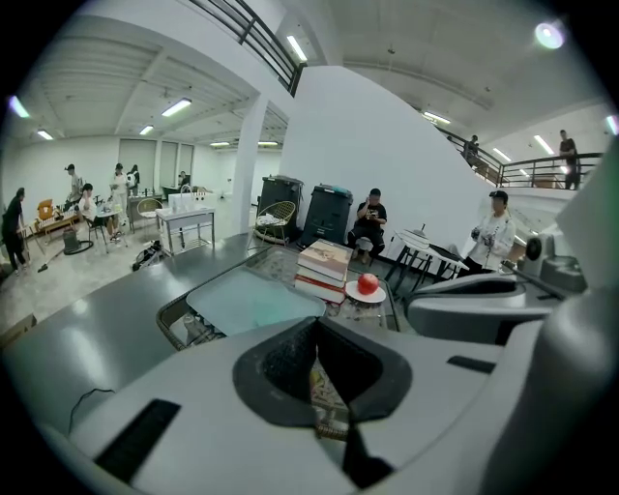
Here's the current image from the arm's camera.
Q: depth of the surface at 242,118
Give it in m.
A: 2.94m.
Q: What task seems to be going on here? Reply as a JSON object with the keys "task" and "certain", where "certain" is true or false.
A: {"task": "a robot gripper working over a table, perhaps to handle the items on it", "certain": false}
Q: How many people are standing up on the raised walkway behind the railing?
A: There are two people up on the walkway.
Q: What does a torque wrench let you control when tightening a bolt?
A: How much turning force is applied
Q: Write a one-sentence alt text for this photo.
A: A fisheye view from a robot's gripper over a table, with people scattered around a large white-walled room with an upper walkway.
